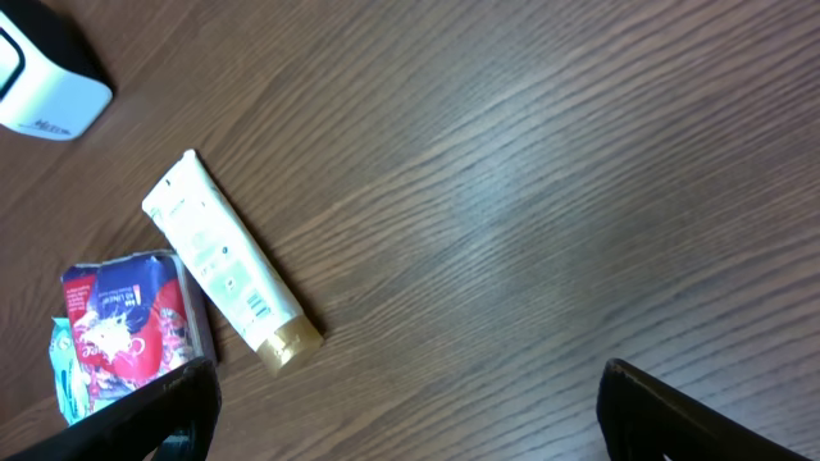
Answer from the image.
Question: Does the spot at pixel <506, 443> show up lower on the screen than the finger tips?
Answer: yes

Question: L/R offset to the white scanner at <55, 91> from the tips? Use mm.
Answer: left: 317 millimeters

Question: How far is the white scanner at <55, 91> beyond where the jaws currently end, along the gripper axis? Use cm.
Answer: 31.4 centimeters

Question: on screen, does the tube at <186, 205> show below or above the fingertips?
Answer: above

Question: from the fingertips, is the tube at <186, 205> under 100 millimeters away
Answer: no

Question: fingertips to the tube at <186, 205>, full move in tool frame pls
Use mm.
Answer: left: 196 millimeters, down: 62 millimeters, forward: 268 millimeters

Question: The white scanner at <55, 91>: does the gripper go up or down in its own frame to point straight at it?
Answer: up

